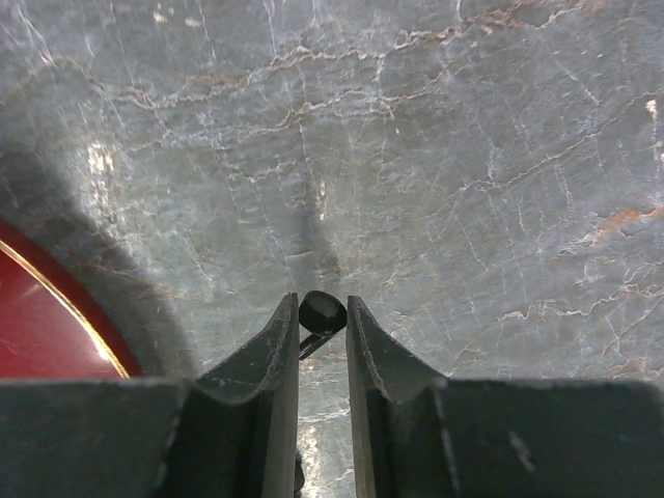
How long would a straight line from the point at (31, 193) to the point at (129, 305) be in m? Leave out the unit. 0.053
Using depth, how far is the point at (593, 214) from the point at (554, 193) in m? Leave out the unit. 0.025
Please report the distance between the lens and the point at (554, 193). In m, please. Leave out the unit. 0.178
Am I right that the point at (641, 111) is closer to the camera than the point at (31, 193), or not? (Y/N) N.
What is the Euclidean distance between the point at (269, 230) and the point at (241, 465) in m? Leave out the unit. 0.111
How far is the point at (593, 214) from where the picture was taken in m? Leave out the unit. 0.185
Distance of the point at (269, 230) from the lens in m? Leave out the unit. 0.162
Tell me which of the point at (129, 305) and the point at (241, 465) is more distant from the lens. point at (129, 305)
